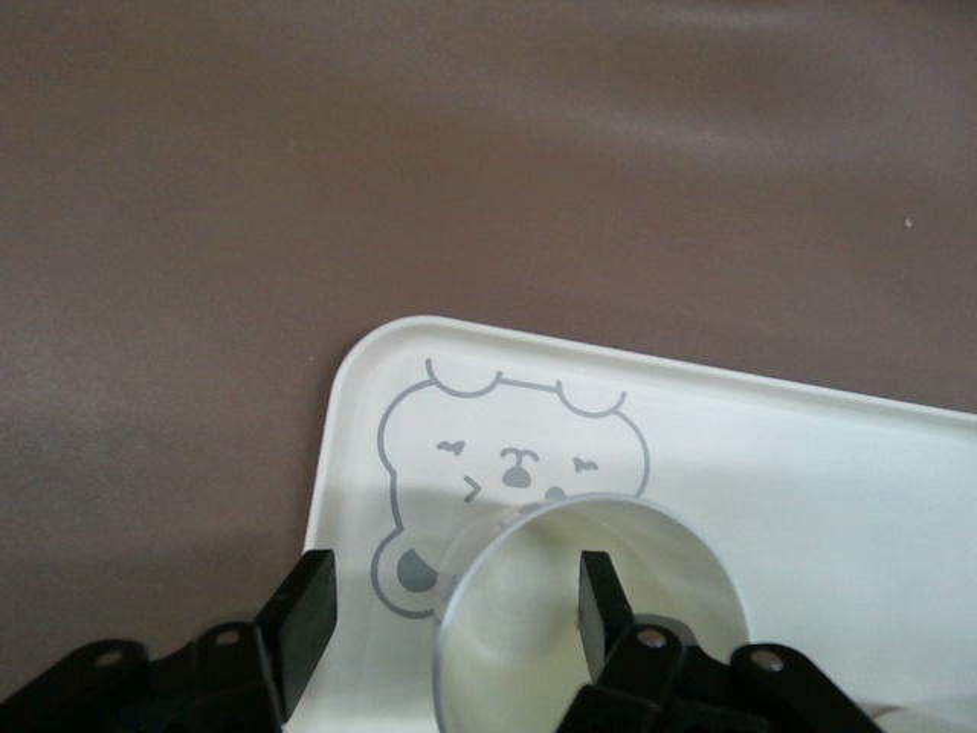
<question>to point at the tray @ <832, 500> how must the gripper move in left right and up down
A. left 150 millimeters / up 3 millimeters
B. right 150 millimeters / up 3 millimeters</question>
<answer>B. right 150 millimeters / up 3 millimeters</answer>
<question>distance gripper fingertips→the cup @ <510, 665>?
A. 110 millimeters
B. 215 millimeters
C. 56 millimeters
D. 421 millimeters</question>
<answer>C. 56 millimeters</answer>
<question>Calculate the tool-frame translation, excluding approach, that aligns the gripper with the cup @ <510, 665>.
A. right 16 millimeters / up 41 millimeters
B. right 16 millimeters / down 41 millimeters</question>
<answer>B. right 16 millimeters / down 41 millimeters</answer>
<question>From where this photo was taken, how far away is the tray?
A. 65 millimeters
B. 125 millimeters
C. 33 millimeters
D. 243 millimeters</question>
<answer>D. 243 millimeters</answer>
